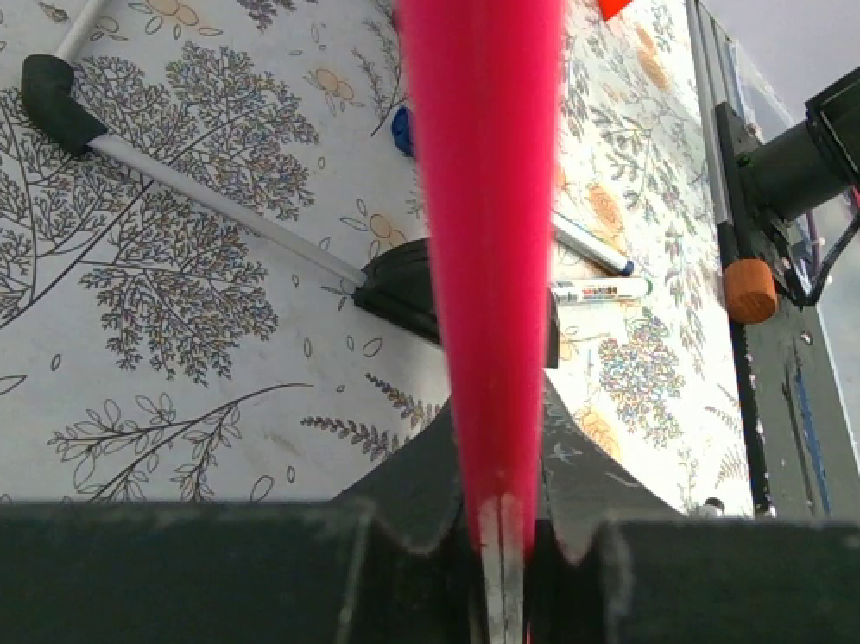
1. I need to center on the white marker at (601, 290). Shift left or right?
Right
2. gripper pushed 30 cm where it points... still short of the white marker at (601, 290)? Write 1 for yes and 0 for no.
0
